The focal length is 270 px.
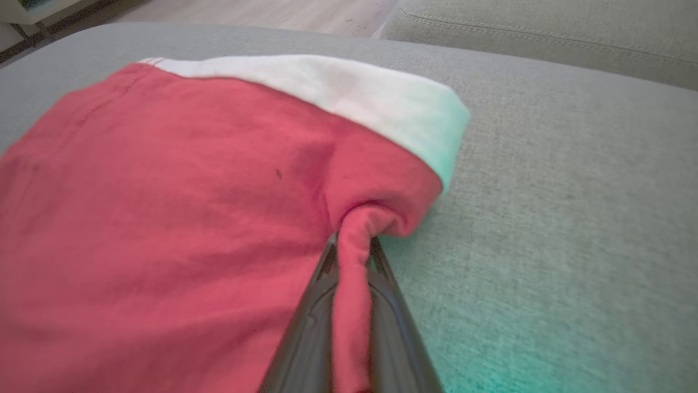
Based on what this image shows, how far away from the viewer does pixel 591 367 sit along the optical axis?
0.256 ft

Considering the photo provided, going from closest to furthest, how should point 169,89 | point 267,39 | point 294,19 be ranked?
point 169,89, point 267,39, point 294,19

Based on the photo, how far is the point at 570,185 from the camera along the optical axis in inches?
4.57

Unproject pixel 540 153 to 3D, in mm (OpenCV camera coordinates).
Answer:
(92, -32, 129)

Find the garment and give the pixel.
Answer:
(163, 219)

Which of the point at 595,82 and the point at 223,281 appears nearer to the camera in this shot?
the point at 223,281

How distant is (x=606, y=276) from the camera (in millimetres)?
92

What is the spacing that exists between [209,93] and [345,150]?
2.71 inches

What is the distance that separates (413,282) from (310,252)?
1.55 inches

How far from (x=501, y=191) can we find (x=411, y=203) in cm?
4.8

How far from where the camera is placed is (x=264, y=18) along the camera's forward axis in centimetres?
123.7

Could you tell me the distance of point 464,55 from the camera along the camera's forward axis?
204 mm

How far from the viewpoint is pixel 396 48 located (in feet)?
0.720

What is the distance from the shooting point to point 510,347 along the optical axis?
3.28 inches

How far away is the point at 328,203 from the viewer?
103 millimetres

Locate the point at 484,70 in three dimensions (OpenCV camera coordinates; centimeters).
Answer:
(9.4, -10.3, 18.5)

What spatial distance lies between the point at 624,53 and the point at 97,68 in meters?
0.550

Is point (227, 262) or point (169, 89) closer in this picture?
point (227, 262)
